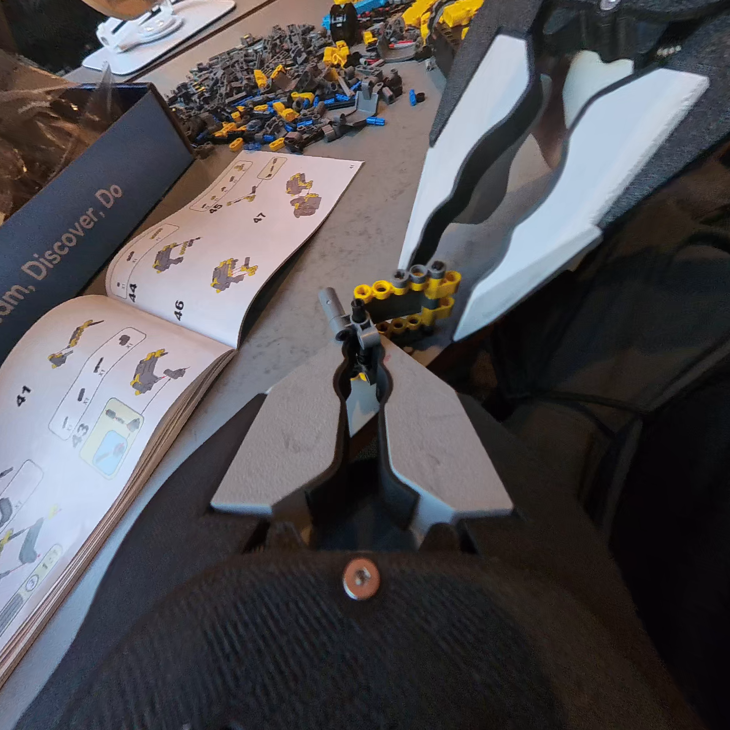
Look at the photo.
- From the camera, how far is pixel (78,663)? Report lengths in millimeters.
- I'd estimate 44 mm.
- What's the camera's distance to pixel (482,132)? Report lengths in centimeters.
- I'd say 12.0 cm.
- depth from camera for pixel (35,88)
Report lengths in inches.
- Depth: 8.5 in.
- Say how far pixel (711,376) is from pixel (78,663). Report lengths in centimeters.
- About 29.8 cm.
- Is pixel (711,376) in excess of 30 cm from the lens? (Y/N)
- N
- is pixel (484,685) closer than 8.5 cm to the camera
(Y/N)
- Y
